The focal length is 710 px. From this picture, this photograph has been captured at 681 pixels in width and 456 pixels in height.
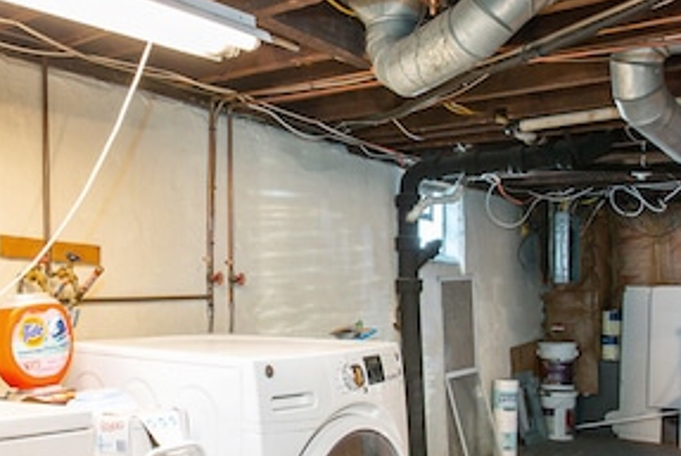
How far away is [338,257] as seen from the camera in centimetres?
417

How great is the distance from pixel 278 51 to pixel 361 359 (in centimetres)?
117

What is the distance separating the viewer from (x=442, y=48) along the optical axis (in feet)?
7.37

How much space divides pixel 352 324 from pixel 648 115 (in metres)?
1.89

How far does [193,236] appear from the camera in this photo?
3.13 meters

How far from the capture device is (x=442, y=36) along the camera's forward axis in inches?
87.8

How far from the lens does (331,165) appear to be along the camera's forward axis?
4171mm

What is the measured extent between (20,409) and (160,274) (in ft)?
4.96

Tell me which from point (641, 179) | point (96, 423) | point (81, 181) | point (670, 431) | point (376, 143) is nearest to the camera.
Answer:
point (96, 423)

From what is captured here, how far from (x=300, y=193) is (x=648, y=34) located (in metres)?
1.80

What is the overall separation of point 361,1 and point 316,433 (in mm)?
1360

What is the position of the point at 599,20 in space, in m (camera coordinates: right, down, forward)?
(0.70, -0.57, 2.23)

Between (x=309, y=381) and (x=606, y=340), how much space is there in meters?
5.53

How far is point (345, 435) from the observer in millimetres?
2102

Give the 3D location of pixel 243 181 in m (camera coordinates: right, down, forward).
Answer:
(-0.49, -0.22, 3.46)

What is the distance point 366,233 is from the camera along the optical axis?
448 cm

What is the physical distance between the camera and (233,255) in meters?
3.35

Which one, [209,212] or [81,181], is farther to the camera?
[209,212]

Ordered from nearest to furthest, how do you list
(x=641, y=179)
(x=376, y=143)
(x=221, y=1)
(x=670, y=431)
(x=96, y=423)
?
(x=96, y=423) < (x=221, y=1) < (x=376, y=143) < (x=641, y=179) < (x=670, y=431)

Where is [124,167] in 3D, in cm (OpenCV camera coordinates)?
(-88, -24, 279)

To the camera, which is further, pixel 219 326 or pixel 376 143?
pixel 376 143

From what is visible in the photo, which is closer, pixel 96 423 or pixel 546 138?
pixel 96 423

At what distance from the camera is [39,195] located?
2415 mm
